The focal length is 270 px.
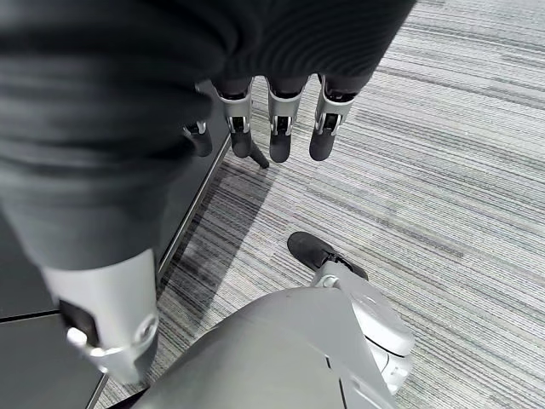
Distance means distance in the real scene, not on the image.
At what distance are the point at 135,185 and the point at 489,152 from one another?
2.227 ft

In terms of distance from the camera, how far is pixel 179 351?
0.650 m

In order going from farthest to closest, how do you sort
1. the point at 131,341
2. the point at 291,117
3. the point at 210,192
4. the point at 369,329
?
the point at 210,192, the point at 369,329, the point at 291,117, the point at 131,341

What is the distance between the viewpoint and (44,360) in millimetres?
333

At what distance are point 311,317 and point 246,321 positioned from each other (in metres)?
0.045

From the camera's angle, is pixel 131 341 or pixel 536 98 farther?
pixel 536 98

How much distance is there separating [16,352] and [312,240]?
1.620 feet

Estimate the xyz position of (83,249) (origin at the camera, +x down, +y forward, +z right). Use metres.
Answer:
(0.007, 0.060, -0.040)

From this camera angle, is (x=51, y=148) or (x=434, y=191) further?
(x=434, y=191)

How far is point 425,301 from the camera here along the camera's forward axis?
20.16 inches

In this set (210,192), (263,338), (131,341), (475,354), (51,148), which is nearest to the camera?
(51,148)

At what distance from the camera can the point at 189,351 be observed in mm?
121

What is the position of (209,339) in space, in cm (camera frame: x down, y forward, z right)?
(5.6, 12.3, -2.3)

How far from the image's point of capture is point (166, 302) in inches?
27.08

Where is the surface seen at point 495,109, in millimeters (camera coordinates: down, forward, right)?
(-217, 535, 472)

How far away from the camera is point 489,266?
1.615ft

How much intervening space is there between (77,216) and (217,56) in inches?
1.92

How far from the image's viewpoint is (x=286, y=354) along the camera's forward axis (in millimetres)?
113

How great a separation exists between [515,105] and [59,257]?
2.482ft

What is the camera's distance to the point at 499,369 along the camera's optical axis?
45.8 centimetres

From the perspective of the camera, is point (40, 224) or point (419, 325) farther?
point (419, 325)

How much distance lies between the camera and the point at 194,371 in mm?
103

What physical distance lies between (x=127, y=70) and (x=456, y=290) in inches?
24.38
